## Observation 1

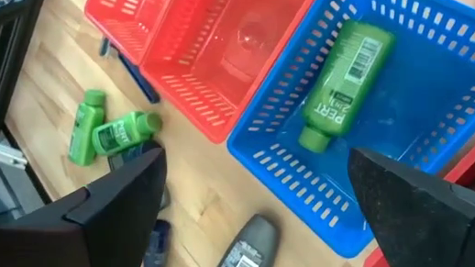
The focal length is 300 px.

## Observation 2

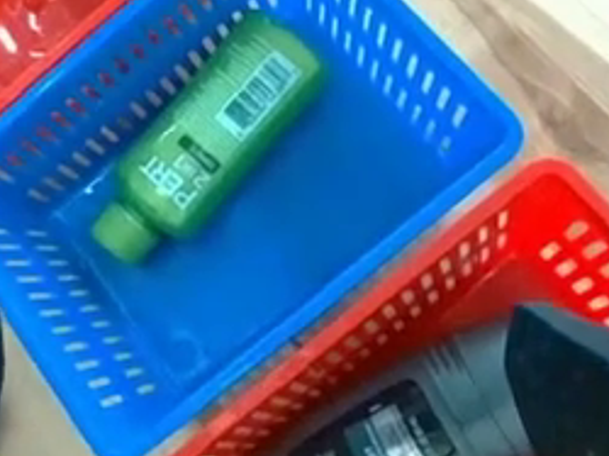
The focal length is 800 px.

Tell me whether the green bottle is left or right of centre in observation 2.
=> left
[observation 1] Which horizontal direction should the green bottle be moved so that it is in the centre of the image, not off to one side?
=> left
